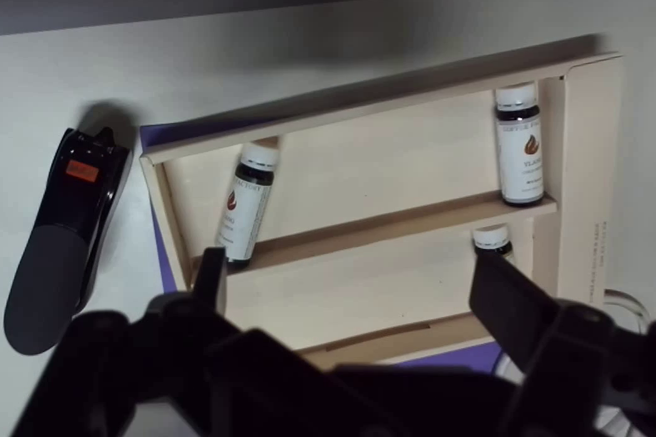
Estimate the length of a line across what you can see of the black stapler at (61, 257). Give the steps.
True size ≈ 13.5 cm
Endpoints: (29, 355), (104, 128)
Apparent size = √((104 - 29)² + (355 - 128)²) = 239 px
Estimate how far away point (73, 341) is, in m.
0.101
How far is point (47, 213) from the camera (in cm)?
23.4
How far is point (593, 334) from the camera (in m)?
0.107
